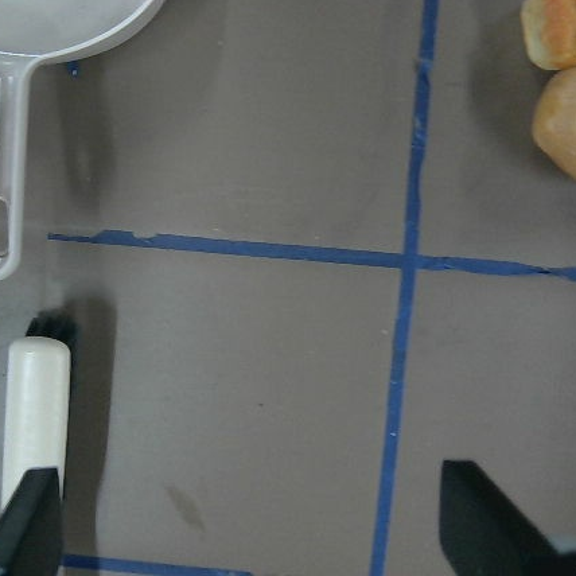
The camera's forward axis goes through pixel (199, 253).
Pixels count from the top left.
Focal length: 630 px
Tell me the x, y, z offset in centimeters from the gripper's fingertips to the bun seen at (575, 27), along camera axes x right, y down, z forward. (21.5, -19.4, 21.6)
From the spot where the gripper fingertips meet, where is the handle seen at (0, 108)? I want three numbers in centimeters, along the camera axes x right, y down, z forward. (-12.8, -14.3, 20.7)
